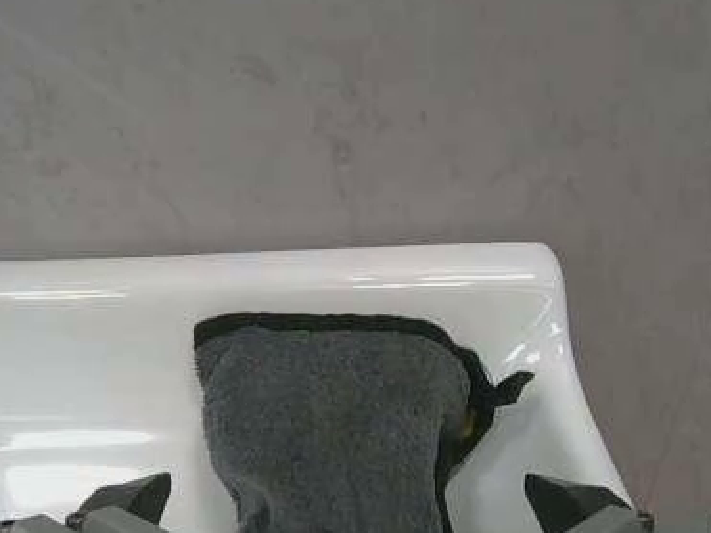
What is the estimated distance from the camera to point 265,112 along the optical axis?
25.2cm

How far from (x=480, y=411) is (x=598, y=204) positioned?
100 mm

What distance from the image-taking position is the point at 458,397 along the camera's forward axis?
0.22 m

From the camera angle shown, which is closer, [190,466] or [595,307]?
[190,466]

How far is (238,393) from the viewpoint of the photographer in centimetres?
21.7

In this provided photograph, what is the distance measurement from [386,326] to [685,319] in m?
0.15

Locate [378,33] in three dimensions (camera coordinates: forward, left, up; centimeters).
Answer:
(24.0, -0.7, 7.3)

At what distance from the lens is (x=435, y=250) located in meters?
0.27

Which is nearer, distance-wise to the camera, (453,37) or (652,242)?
(453,37)

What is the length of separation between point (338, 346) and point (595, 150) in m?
0.12

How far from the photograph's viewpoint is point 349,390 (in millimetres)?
215

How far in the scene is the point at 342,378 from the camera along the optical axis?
218 mm

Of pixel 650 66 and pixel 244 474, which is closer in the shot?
pixel 244 474

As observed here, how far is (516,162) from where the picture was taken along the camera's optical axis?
0.27 m

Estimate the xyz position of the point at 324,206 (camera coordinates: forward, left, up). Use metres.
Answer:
(0.272, 0.011, 0.022)

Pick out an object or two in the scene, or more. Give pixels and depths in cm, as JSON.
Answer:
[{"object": "towel", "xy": [336, 432], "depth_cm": 20.5}]

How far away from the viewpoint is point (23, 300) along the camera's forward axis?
0.26 m

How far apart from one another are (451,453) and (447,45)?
0.13 m
